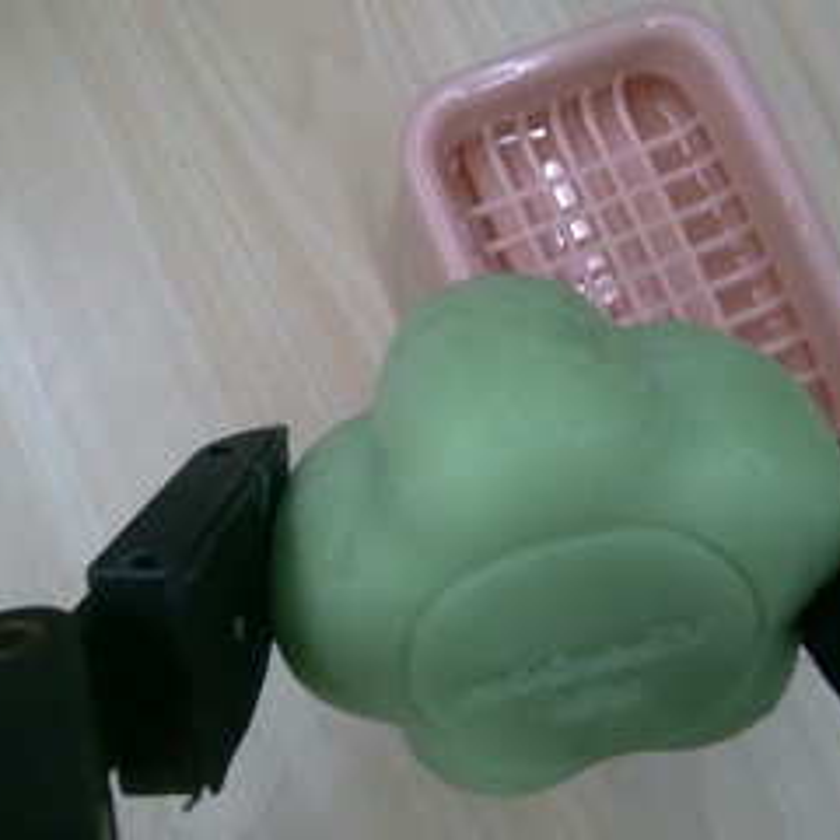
Does the width of the green soap exceed 1.3 in? Answer yes or no.
Answer:
Yes.
The pink soap dish @ [670, 194] is how far from the green soap @ [561, 554] in inches? Digits only.
Answer:
5.7
Find the depth of the pink soap dish. Measure in inches. Digits only.
Answer:
7.4
